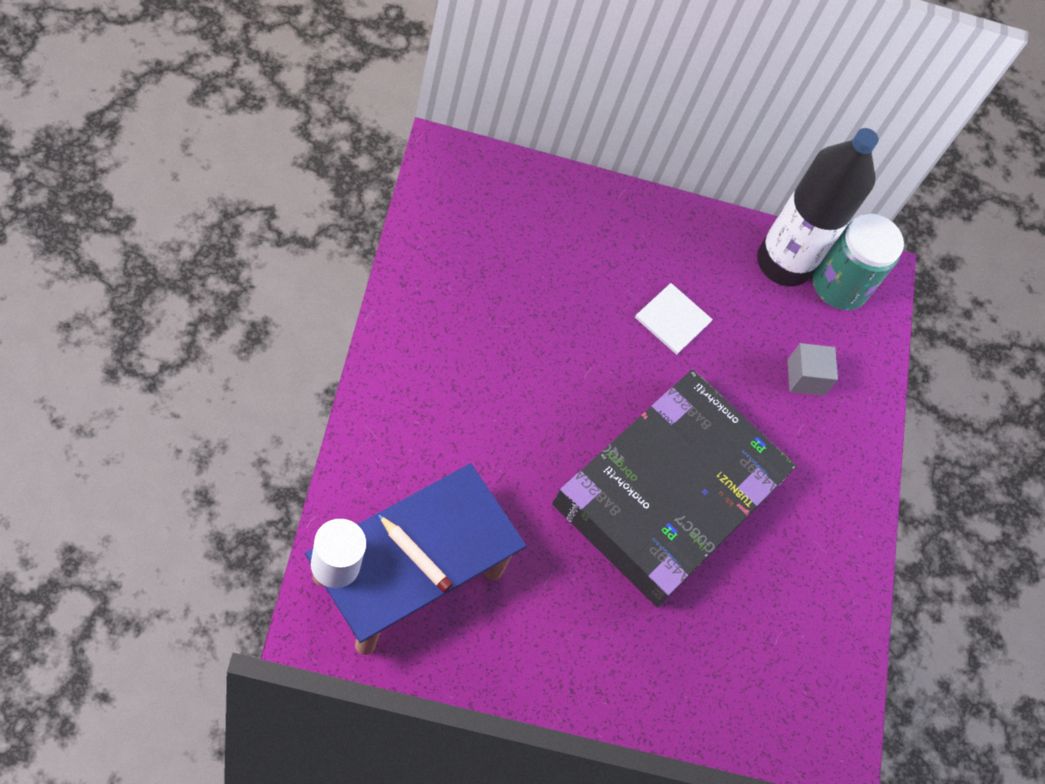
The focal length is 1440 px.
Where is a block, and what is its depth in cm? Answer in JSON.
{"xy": [812, 369], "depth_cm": 201.4}
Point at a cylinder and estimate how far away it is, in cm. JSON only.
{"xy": [338, 553], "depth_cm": 164.6}
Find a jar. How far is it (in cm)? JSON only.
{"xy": [858, 261], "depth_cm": 202.7}
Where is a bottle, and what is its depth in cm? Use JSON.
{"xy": [819, 210], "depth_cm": 196.6}
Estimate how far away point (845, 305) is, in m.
2.115
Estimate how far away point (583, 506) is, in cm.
185.4
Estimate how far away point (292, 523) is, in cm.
278.1
